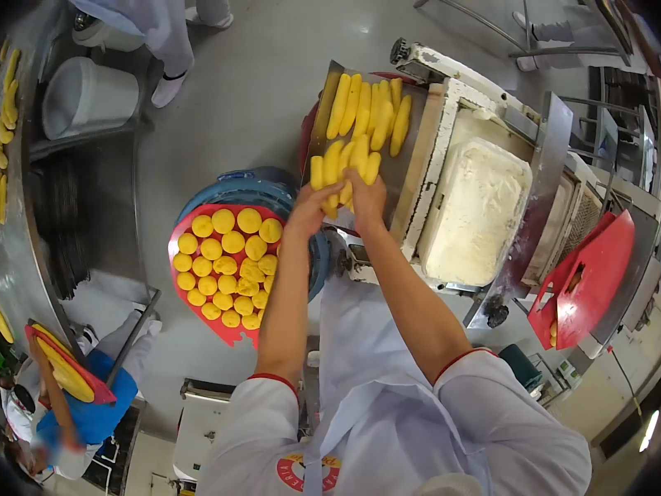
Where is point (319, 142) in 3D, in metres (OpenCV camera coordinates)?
(-0.023, -0.235, 0.533)

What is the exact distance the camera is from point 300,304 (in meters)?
0.439

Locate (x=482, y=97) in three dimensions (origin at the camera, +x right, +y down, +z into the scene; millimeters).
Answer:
(280, -273, 341)

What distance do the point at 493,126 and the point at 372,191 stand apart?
0.986ft

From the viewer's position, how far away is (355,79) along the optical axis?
0.473m

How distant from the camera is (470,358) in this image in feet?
0.805

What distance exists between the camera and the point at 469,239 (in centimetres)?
46.9

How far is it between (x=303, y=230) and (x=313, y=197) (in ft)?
0.206

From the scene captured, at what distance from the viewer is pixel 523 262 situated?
453 millimetres

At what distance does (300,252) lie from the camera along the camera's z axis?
1.502ft

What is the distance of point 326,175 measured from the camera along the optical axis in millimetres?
475

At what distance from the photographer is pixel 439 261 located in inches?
18.71

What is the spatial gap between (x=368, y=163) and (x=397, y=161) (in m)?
0.201

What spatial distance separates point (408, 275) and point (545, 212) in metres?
0.371

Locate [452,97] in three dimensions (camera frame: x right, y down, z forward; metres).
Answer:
(0.211, -0.257, 0.342)

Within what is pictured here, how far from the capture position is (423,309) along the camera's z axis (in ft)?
1.056
